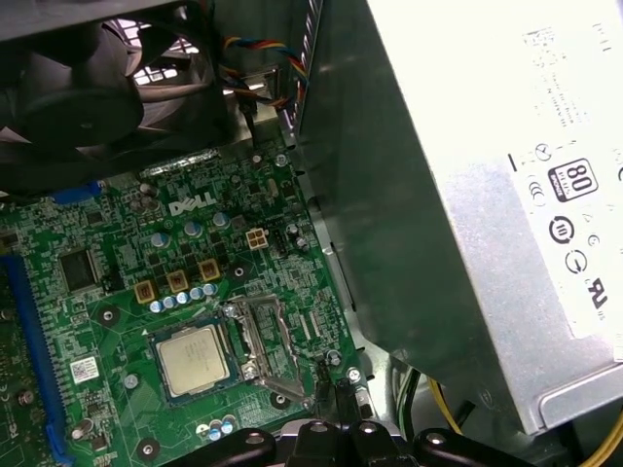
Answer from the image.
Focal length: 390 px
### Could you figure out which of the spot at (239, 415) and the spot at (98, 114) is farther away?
the spot at (239, 415)

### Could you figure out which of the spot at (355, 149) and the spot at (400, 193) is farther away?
the spot at (355, 149)

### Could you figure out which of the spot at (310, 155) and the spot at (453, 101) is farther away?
the spot at (310, 155)

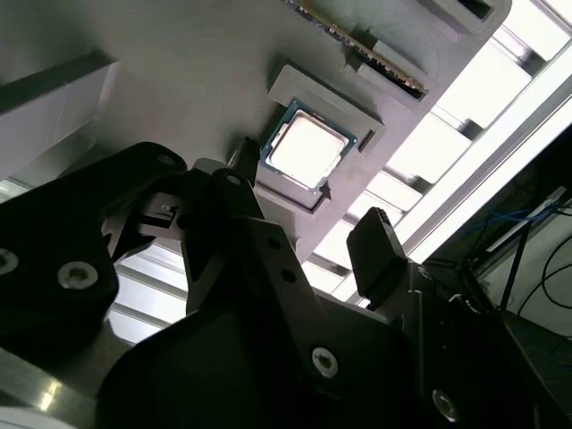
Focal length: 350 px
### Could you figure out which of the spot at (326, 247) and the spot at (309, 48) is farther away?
the spot at (326, 247)

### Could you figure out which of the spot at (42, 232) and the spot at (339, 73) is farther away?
the spot at (339, 73)

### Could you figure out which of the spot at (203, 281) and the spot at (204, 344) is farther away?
the spot at (203, 281)

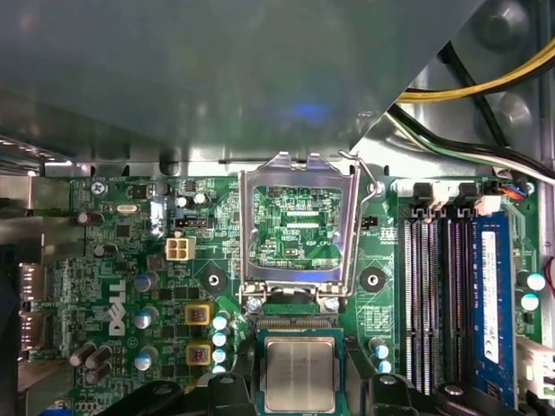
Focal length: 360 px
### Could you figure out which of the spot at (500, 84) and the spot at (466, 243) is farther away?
the spot at (466, 243)

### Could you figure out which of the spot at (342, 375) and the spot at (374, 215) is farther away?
the spot at (374, 215)

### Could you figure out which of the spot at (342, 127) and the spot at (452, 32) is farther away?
the spot at (342, 127)

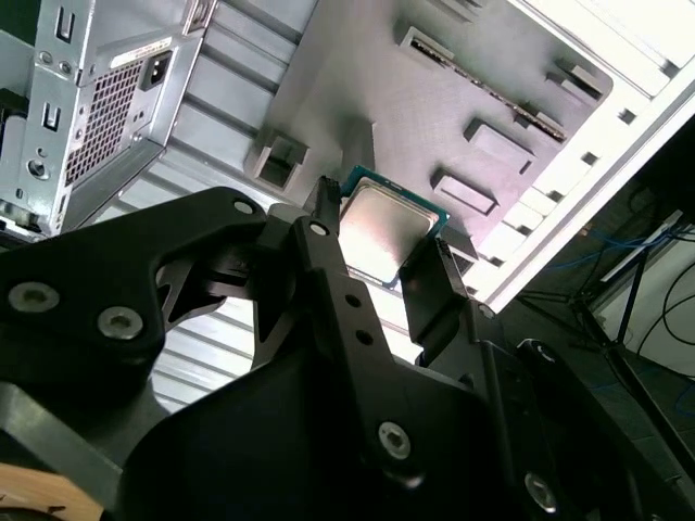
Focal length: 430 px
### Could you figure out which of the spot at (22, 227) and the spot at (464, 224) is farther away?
the spot at (464, 224)

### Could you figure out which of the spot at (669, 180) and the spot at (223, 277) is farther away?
the spot at (669, 180)

